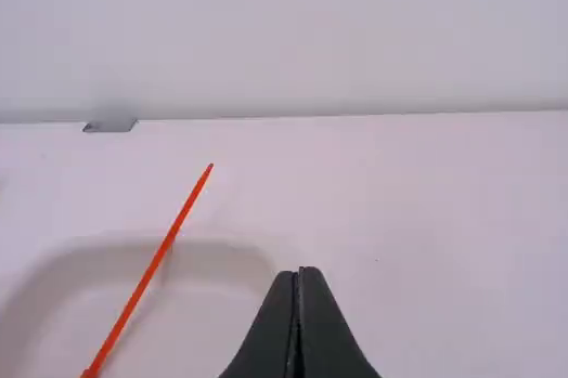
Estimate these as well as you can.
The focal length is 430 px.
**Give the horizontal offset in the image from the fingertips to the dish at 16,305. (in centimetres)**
left 19.1 cm

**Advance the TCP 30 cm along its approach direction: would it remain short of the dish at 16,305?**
no

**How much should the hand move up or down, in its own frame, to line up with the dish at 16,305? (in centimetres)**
down 15.3 cm

